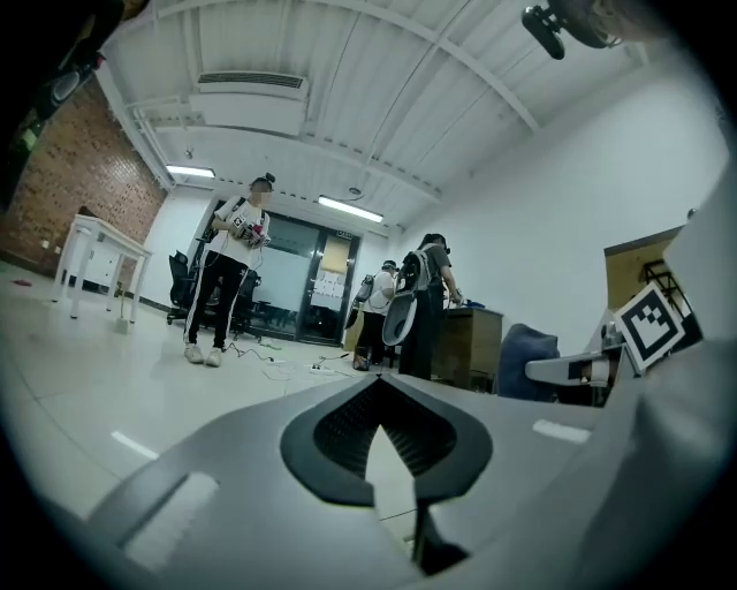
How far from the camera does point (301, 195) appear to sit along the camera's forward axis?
3.222 meters

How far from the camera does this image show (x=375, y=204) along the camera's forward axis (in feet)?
10.825

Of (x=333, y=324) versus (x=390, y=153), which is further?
(x=333, y=324)

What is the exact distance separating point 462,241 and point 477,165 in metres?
1.251

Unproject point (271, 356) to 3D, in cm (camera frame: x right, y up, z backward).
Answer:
(-107.7, -68.8, -163.3)

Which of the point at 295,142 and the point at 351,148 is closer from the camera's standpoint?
the point at 295,142

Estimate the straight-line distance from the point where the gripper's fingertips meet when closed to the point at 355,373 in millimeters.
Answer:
1725

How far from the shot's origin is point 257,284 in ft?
9.341

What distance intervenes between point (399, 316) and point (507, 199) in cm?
178.8

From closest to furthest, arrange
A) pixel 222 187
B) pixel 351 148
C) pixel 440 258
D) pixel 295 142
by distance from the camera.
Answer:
pixel 440 258 → pixel 295 142 → pixel 351 148 → pixel 222 187

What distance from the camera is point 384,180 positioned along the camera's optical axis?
2672 mm

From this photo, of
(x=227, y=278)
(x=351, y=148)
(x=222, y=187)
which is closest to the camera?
(x=227, y=278)

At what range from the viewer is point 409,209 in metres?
3.248

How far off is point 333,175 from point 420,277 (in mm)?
2555

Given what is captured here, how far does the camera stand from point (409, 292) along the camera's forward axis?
4.729ft

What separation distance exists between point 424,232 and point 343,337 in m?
2.607

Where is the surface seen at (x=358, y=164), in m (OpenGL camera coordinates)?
(-0.203, 1.873, -2.204)

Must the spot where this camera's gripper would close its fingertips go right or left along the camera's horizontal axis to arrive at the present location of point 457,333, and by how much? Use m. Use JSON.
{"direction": "right", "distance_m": 0.709}

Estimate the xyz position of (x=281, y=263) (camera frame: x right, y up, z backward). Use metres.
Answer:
(-1.911, 0.605, -3.382)

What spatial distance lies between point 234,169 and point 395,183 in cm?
316.1

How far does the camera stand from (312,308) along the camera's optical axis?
11.381ft

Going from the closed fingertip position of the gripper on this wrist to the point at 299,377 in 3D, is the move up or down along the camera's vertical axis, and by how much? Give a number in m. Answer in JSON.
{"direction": "down", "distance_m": 0.614}

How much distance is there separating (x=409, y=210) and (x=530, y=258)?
2538mm

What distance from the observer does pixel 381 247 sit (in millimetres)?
3978

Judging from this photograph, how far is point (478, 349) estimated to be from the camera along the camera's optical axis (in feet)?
3.982

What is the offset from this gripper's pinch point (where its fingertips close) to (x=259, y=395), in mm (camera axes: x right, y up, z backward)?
(-616, -507, -649)
